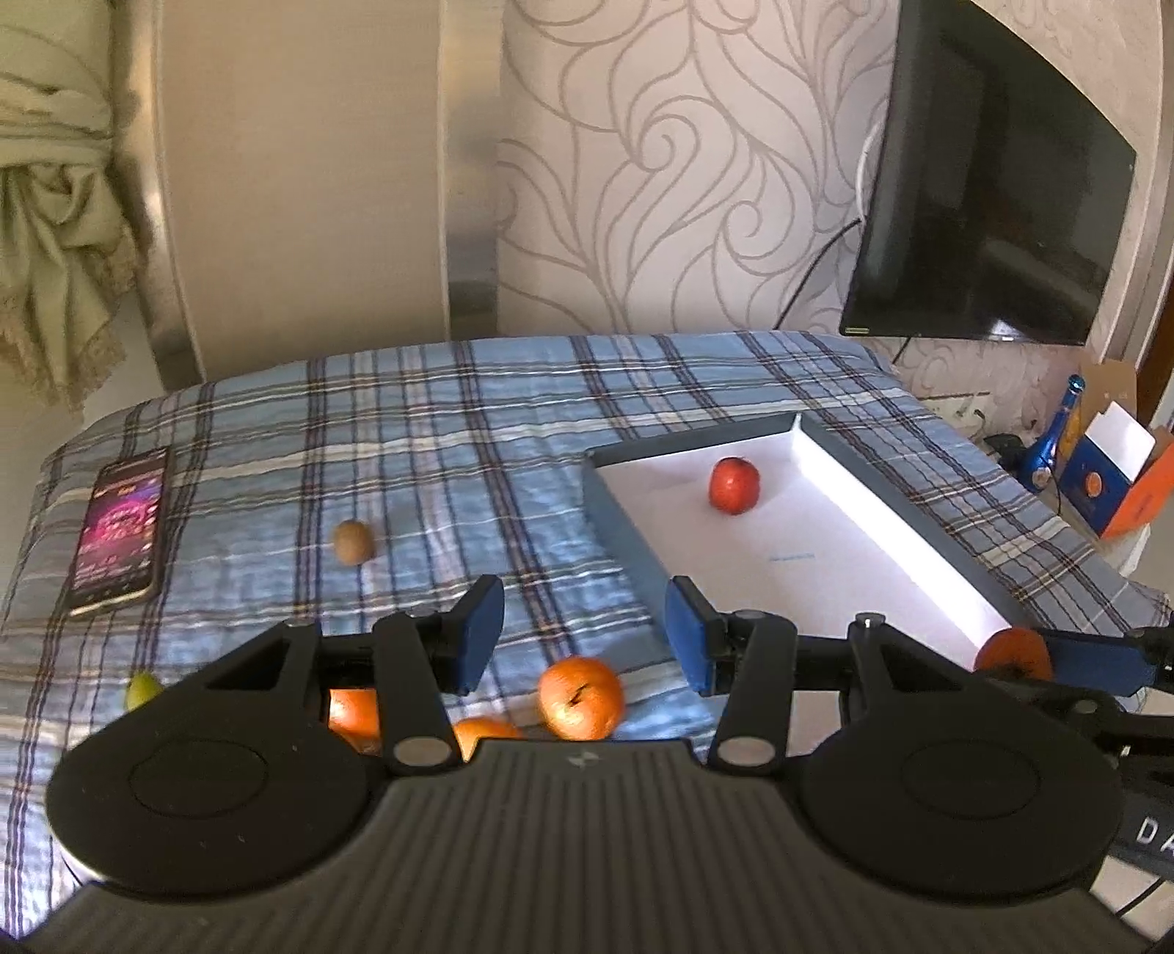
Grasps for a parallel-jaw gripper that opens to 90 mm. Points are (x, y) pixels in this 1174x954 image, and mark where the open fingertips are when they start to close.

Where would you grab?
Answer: [[672, 487], [789, 498]]

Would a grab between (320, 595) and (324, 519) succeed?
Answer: No

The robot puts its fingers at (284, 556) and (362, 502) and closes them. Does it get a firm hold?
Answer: No

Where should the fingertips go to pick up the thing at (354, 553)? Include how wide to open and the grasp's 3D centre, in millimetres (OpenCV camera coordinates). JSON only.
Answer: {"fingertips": [[319, 523], [395, 578]], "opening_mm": 69, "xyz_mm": [-132, 50, 291]}

